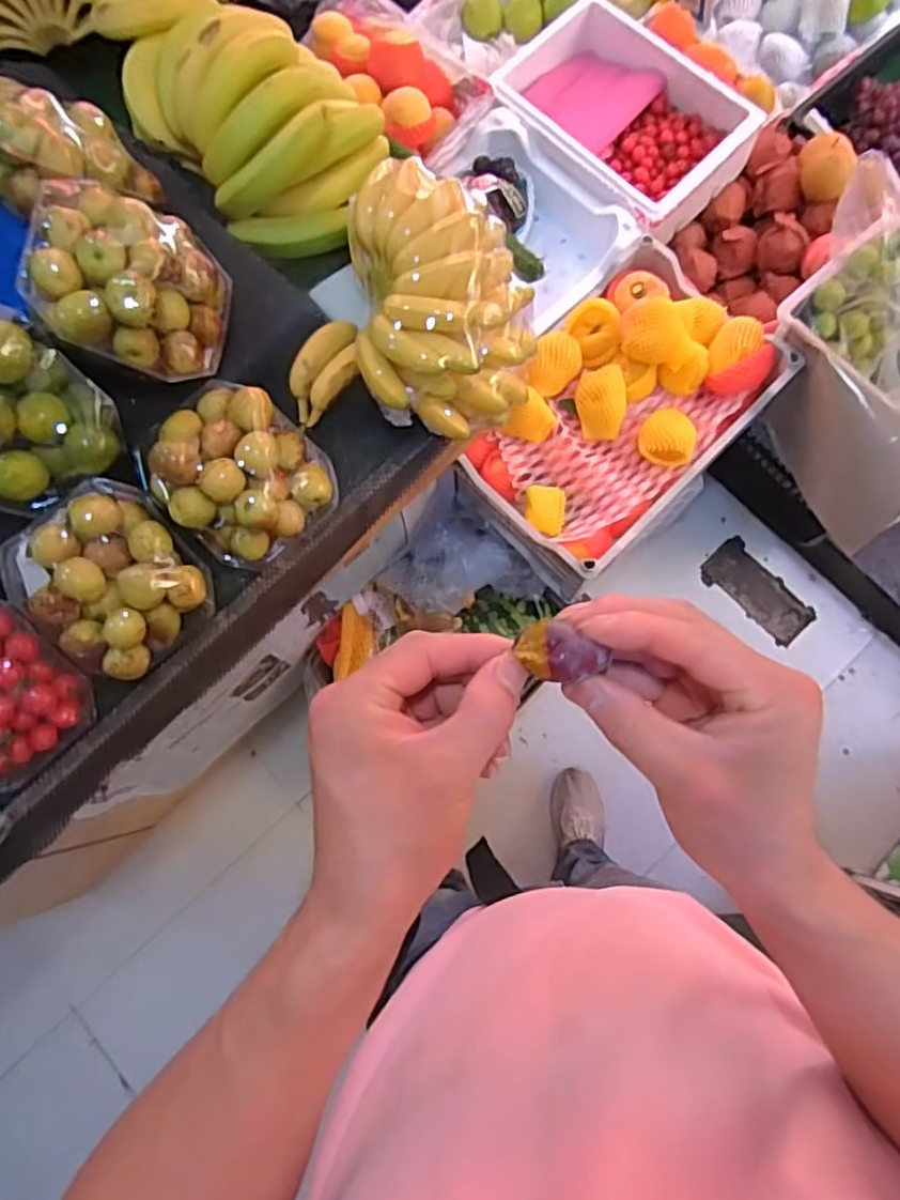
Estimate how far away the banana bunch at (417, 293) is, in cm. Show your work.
Edge pixels: (409, 157), (407, 425)
Real size ≈ 25.0 cm
Apparent size = sqrt((409 - 407)^2 + (425 - 157)^2) = 268 px
Focal length ≈ 670 px
Depth = focal length * real size / apparent size = 670 * 25.0 / 268 = 62.5 cm
